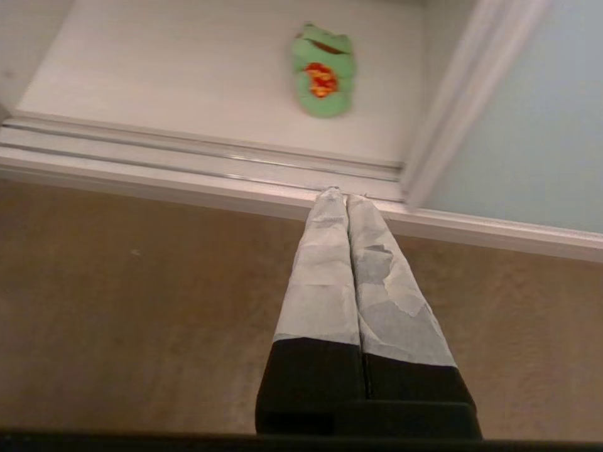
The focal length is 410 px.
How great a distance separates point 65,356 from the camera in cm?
65.1

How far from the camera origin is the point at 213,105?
0.762 metres

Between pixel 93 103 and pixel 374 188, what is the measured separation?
1.776 ft

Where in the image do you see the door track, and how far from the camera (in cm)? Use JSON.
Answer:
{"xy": [184, 159], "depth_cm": 72.5}

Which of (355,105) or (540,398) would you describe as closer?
(540,398)

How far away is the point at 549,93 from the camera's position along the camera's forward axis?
1.399ft

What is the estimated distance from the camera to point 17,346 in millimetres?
655

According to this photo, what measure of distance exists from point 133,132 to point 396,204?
49.0 centimetres

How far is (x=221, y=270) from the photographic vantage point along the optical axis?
0.717 metres

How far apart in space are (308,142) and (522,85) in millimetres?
385

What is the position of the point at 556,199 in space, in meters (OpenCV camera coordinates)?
(0.381, -0.040, 0.600)

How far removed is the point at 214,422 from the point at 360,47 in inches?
29.23

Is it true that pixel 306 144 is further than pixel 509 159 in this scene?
Yes

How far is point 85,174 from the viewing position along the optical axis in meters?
0.730

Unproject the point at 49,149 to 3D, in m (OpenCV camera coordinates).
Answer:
(-0.449, -0.136, 0.726)

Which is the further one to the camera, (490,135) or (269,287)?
(269,287)

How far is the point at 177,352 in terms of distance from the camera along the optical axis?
660mm

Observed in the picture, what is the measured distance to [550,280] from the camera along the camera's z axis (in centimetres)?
73.1
